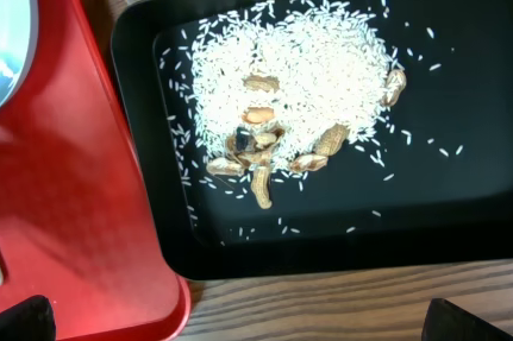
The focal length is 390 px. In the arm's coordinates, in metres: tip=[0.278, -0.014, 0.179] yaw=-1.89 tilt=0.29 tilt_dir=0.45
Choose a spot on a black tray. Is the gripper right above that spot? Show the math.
Black tray: at (512, 200)
Going straight down, the gripper lands at: (292, 168)
Offset right in the image ~ 0.141 m
Offset up in the image ~ -0.015 m
Image right, in the arm's axes = (cos(yaw), sin(yaw)) = (cos(-1.89), sin(-1.89)) = (-0.314, -0.949)
Image up, in the arm's axes = (-sin(yaw), cos(yaw)) = (0.949, -0.314)
Move = offset right * image right + offset up * image up = 0.141 * (-0.314, -0.949) + (-0.015) * (0.949, -0.314) = (-0.059, -0.129) m
Target = tip + move = (0.278, -0.014) + (-0.059, -0.129) = (0.219, -0.143) m
Distance to move = sqrt((-0.059)**2 + (-0.129)**2) = 0.142 m
Lined up (within 0.02 m)? 0.142 >= 0.02, so no
